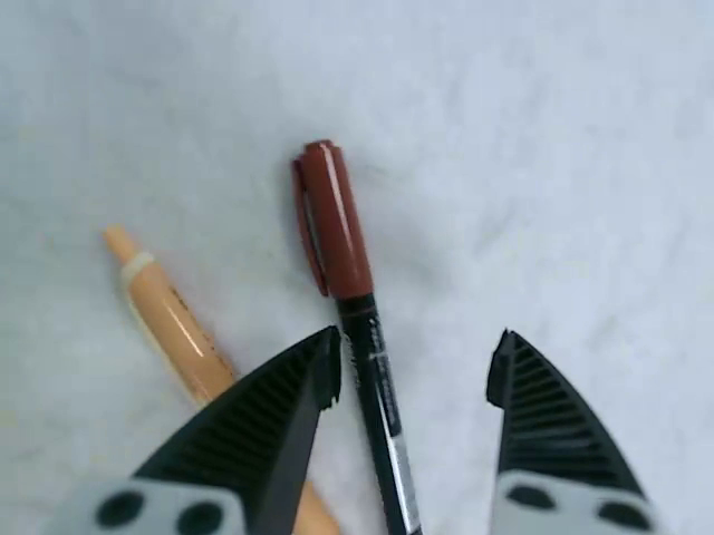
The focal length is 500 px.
- camera to the orange pen located at [167, 318] distance pls
- The orange pen located at [167, 318] sits about 14.0 centimetres away.
- How far does the brown-capped pen located at [334, 224] lie from the point of view of this shot?
- The camera is 13.8 centimetres from the brown-capped pen located at [334, 224].
- Is the surface at [25, 155] out past 9.2 centimetres from the camera? Return a boolean.
- True
- How far off is the surface at [676, 272] from whoever took this picture?
- 16.3 centimetres or so.
- How far off is the surface at [114, 343] from whoever took this picture?
- 14.6 centimetres from the camera.
- Range to the surface at [425, 271]?
- I'd estimate 15.4 centimetres.
